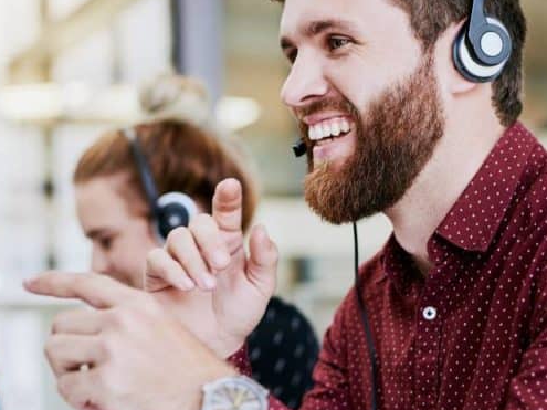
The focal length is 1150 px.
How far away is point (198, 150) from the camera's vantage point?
1881mm

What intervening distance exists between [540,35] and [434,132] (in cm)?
119

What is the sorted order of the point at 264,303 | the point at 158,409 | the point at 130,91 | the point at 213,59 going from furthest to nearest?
the point at 130,91 → the point at 213,59 → the point at 264,303 → the point at 158,409

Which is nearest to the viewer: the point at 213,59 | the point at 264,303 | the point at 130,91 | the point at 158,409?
the point at 158,409

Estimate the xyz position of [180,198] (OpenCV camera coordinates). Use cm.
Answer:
(-14, -1, 173)

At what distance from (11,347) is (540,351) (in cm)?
313

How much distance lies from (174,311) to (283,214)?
2.01m

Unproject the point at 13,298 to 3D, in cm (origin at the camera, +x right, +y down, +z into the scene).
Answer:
(-87, 32, 385)

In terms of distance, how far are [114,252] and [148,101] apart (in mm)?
305

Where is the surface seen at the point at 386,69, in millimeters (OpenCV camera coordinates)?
(120, -145, 1229)

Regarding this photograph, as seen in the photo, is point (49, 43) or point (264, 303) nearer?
point (264, 303)

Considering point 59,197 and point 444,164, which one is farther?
point 59,197

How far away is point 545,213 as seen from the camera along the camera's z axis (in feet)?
3.70

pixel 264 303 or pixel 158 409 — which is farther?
pixel 264 303

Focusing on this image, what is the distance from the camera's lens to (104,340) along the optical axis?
2.65 feet

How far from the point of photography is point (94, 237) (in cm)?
189

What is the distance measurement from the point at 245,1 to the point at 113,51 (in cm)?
93

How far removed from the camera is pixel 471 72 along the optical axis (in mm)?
1238

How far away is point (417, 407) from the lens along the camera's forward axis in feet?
4.00

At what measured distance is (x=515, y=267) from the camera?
3.70 feet

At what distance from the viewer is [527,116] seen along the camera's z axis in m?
2.14

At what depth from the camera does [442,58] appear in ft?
4.13

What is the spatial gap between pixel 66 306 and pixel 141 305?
2.78m
